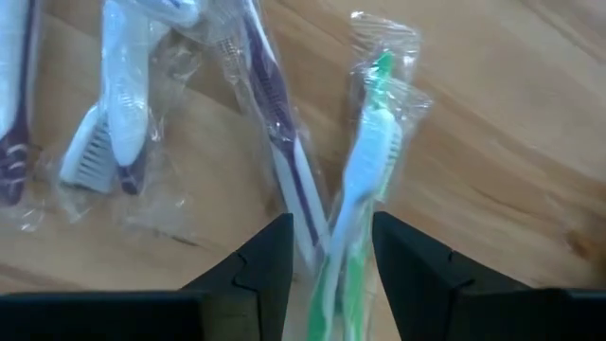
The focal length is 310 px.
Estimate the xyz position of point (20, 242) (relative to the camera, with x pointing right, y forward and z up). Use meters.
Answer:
(-0.105, 0.110, -0.026)

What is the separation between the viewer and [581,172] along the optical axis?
0.15 metres

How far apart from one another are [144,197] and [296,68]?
2.95 inches

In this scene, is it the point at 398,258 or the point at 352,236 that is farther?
the point at 352,236

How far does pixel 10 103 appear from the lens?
0.10m

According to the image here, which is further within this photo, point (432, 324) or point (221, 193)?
point (221, 193)

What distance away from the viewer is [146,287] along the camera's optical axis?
0.12 meters

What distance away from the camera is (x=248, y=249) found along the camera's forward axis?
2.93 inches

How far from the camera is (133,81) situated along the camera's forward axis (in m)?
0.10

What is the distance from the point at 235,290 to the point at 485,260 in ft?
0.45

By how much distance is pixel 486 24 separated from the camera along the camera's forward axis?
0.13 metres

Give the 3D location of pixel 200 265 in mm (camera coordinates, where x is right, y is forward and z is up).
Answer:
(-44, 124, -38)

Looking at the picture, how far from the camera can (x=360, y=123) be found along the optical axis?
12.6 centimetres

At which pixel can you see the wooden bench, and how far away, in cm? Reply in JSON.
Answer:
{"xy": [512, 123], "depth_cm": 13.9}

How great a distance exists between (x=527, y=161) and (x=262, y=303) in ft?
0.47

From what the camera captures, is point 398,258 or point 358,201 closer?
point 398,258

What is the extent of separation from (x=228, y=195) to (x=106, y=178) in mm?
42

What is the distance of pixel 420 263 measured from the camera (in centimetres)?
7.0
